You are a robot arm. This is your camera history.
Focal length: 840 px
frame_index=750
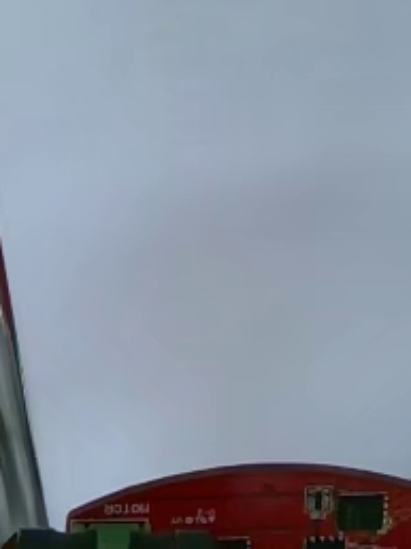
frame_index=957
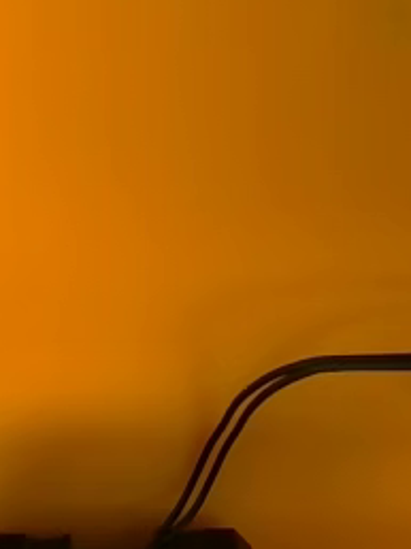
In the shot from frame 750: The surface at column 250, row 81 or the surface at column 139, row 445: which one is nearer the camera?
The surface at column 250, row 81.
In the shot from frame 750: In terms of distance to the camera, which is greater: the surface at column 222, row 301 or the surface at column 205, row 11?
The surface at column 222, row 301.
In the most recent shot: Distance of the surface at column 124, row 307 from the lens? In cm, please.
About 8.2 cm.
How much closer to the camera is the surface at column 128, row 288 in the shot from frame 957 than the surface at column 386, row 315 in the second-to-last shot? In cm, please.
14.1 cm.
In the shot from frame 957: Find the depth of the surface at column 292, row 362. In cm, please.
About 8.8 cm.
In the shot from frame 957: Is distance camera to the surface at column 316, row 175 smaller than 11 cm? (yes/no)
Yes.
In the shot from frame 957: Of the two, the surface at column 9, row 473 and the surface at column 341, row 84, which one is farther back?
The surface at column 9, row 473.
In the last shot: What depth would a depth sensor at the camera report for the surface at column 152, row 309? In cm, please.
About 8.2 cm.
